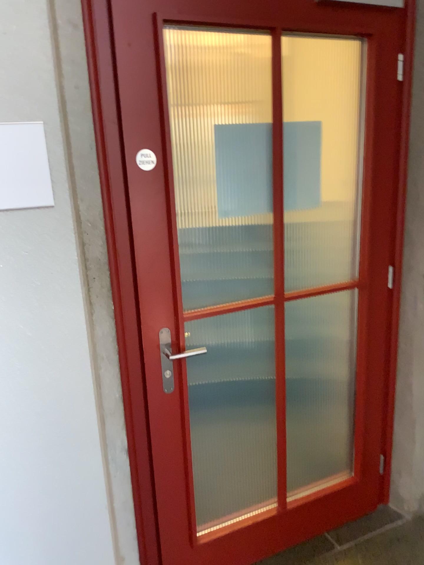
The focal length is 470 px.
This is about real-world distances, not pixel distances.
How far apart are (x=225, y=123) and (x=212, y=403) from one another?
97 cm

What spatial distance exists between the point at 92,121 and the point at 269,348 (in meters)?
0.97

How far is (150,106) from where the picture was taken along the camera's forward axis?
1.35 metres

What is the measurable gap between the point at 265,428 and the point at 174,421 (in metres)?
0.41

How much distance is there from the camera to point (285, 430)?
72.6 inches

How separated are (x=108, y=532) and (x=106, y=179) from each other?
3.69 ft

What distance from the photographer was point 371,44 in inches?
63.3

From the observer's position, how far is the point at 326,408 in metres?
1.93

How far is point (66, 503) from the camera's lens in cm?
144

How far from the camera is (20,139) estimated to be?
118cm

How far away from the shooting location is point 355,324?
188cm

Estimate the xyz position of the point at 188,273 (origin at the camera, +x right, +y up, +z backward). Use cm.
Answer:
(-8, 1, -154)

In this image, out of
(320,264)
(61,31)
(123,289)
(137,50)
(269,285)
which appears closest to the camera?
(61,31)

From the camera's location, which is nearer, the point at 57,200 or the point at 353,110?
the point at 57,200

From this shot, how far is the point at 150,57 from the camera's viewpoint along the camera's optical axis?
4.32 feet

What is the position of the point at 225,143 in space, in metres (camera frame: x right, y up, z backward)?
(0.05, 0.43, -1.51)

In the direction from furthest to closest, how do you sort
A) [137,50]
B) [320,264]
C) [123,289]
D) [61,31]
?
[320,264]
[123,289]
[137,50]
[61,31]

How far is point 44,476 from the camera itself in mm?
1395

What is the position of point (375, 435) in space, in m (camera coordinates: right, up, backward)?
(0.72, -0.70, -2.06)

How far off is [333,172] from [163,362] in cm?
92

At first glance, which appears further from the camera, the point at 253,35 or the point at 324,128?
the point at 324,128

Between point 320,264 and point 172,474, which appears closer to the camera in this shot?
point 172,474

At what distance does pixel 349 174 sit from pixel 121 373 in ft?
3.57
